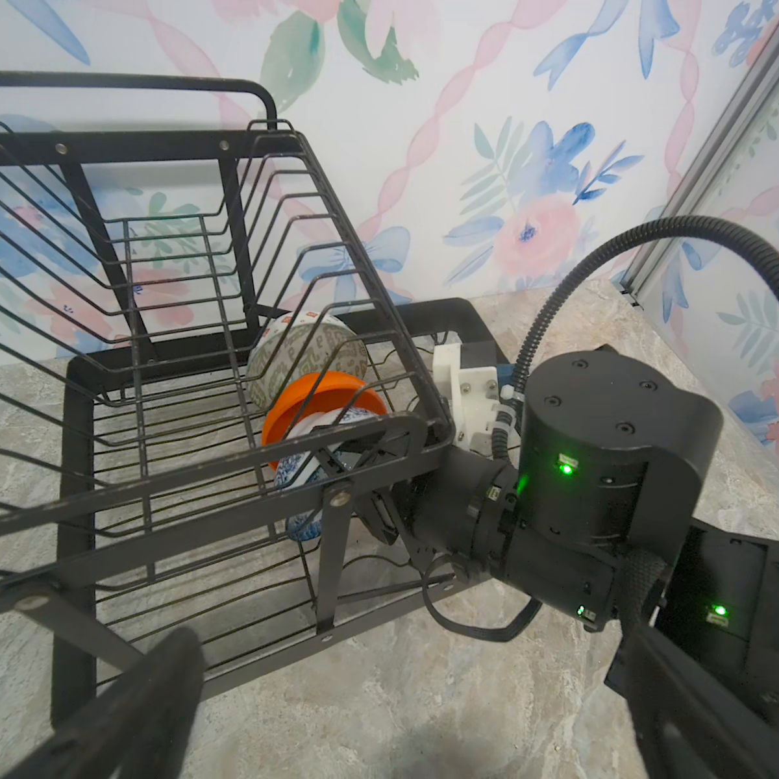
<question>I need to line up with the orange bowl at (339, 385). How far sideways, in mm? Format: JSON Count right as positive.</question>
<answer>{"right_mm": -58}</answer>
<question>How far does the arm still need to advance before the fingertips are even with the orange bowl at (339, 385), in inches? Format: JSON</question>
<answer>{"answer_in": 11}</answer>
